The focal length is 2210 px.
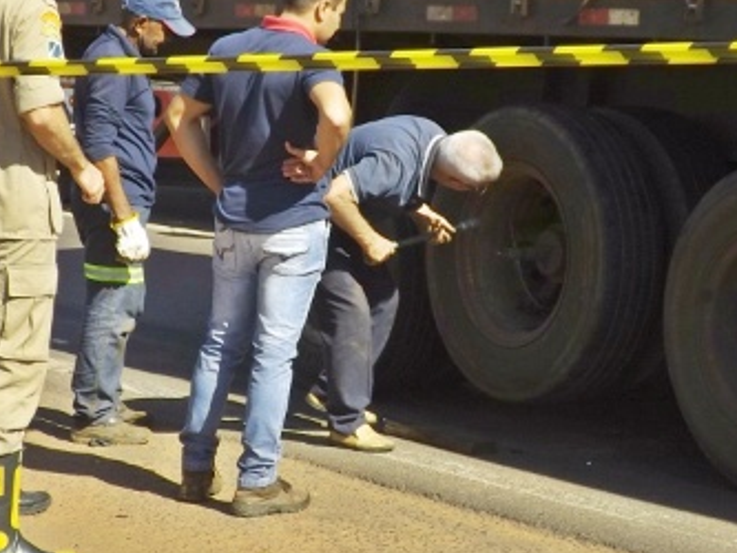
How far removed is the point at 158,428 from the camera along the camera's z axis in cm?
793

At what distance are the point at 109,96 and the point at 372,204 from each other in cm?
98

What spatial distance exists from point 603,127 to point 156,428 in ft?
6.31

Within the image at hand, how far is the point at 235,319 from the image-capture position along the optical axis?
22.2 ft

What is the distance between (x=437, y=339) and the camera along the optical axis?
872cm

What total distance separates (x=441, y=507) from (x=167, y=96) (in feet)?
17.3

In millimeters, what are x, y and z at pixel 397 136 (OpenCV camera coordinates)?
(97, -476, 7485)

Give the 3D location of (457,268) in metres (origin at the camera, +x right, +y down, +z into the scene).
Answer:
(0.34, -0.03, 8.39)

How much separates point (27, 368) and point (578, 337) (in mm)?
2537

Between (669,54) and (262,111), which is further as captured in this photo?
(262,111)

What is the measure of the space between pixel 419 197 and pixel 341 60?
1.58 m

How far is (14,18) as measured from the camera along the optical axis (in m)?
5.67

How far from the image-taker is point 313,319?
7.53 meters

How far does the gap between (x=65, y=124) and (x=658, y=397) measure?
375 centimetres

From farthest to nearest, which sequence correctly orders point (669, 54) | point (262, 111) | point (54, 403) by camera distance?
point (54, 403) → point (262, 111) → point (669, 54)

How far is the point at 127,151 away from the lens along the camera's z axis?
7.78 metres

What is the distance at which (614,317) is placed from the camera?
7.64m

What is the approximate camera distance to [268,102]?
6.61 metres

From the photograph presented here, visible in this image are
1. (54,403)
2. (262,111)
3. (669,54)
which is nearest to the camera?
(669,54)

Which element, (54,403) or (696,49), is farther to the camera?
(54,403)

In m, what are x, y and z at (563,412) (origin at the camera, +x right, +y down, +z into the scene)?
(0.74, 0.52, 8.48)

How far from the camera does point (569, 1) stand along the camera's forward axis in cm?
778
